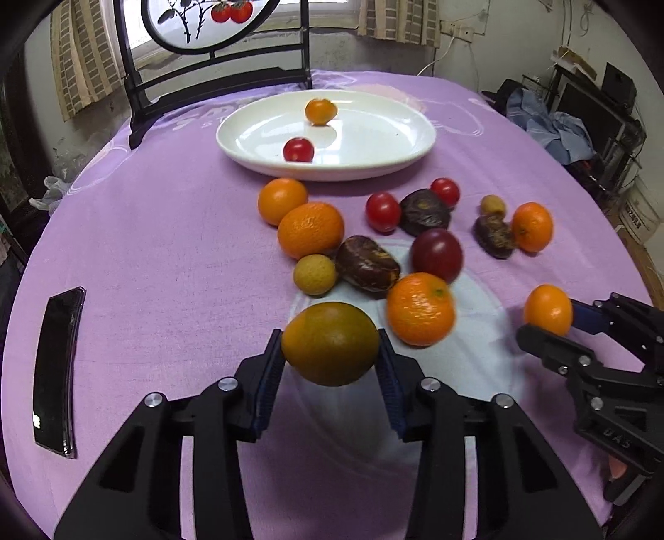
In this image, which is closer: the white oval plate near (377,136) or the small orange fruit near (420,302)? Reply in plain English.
Looking at the white oval plate near (377,136) and the small orange fruit near (420,302), the camera sits closer to the small orange fruit.
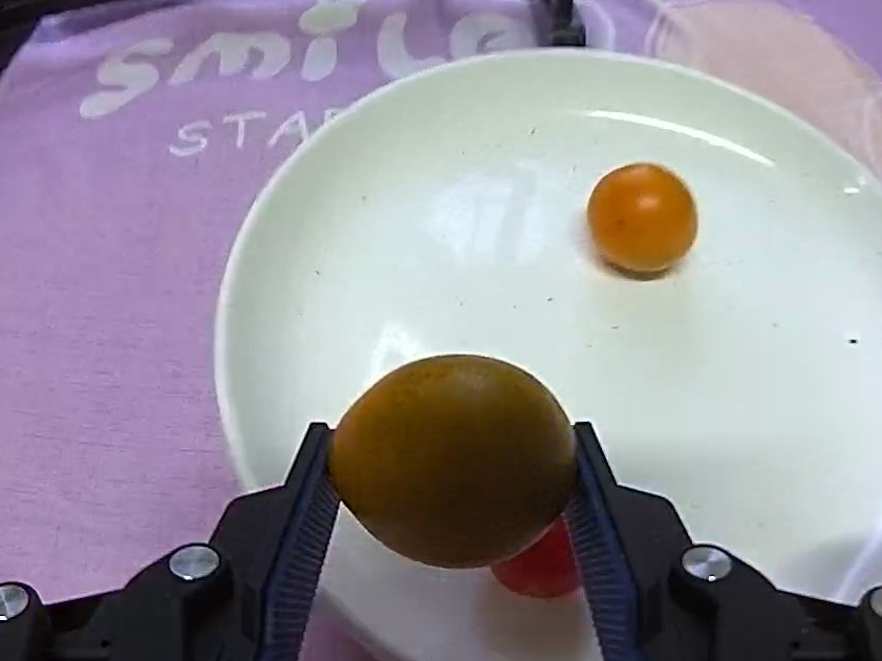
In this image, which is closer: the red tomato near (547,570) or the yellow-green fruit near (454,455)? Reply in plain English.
Looking at the red tomato near (547,570) and the yellow-green fruit near (454,455), the camera sits closer to the yellow-green fruit.
